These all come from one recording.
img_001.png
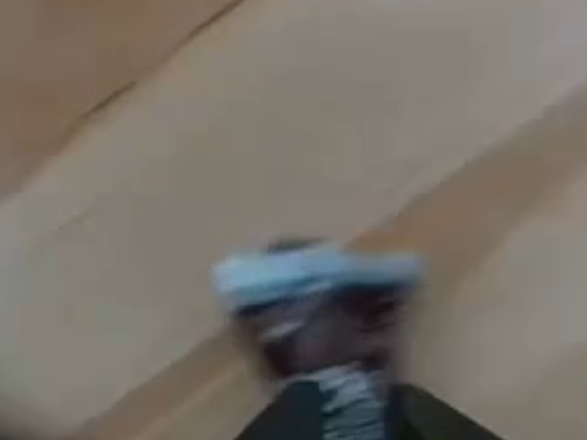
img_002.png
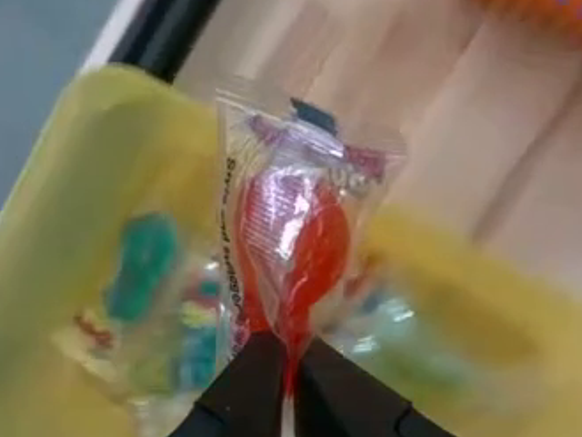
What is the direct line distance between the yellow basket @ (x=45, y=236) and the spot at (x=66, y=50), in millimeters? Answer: 1123mm
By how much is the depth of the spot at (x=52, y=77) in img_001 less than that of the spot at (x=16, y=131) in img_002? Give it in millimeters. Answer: 1056mm
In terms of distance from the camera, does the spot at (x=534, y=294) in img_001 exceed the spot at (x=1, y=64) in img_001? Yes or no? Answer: Yes
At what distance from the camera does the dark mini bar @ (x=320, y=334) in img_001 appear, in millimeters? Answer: 132mm
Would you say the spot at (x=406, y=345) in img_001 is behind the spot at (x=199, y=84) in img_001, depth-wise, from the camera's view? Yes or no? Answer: Yes
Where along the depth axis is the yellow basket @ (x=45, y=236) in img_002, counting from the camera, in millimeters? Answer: 193mm
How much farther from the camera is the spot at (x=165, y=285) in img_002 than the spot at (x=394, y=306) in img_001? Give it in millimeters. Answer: 86mm
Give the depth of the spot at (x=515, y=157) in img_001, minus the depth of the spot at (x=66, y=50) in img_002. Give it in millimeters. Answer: -1047mm
